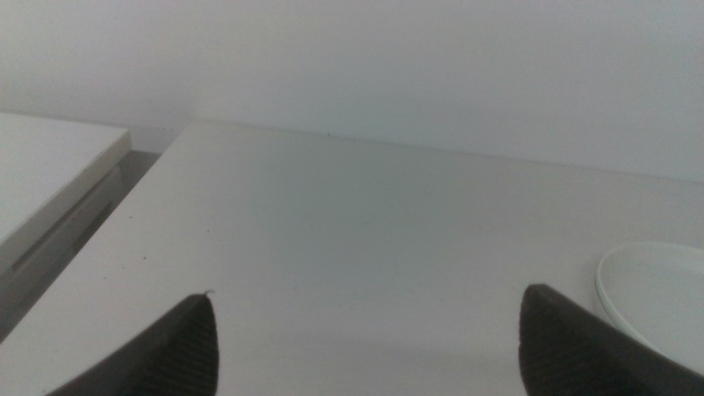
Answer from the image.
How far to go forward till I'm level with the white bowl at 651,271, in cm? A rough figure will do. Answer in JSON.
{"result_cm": 28}
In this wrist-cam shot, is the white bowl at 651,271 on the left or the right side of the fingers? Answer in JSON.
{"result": "right"}
